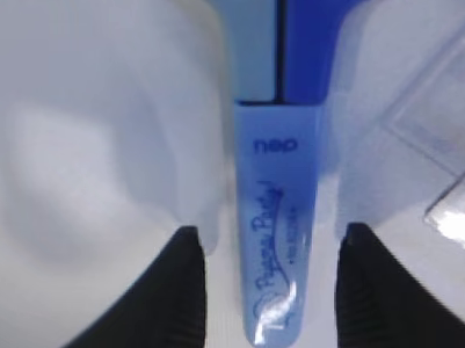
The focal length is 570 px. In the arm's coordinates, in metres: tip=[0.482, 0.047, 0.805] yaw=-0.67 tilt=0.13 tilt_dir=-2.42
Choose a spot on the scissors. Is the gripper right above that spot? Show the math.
Scissors: pixel (277, 122)
Spot straight below the gripper: (268, 236)
Offset right in the picture ≈ 0.002 m
Offset up in the picture ≈ 0.028 m
Picture right, in the arm's axes = (cos(yaw), sin(yaw)) = (cos(-0.67), sin(-0.67)) = (0.784, -0.621)
Picture up, in the arm's axes = (-sin(yaw), cos(yaw)) = (0.621, 0.784)
Move = offset right × picture right + offset up × picture up = 0.002 × (0.784, -0.621) + 0.028 × (0.621, 0.784) = (0.019, 0.021) m
Target = tip + move = (0.482, 0.047) + (0.019, 0.021) = (0.501, 0.068) m
Distance to move = √(0.019² + 0.021²) = 0.028 m
Lined up (within 0.02 m)? 0.028 ≥ 0.02, so no
